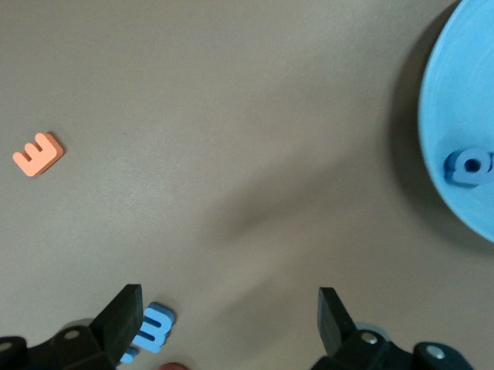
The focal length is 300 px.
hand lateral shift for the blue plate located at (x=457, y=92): right 15.0cm
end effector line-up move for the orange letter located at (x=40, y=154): left 14.2cm, up 8.2cm
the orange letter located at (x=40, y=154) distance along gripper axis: 5.8cm
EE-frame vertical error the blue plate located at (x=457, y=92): up 12.3cm
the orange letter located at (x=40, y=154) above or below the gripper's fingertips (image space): above
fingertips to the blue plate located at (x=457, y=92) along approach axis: 4.6cm
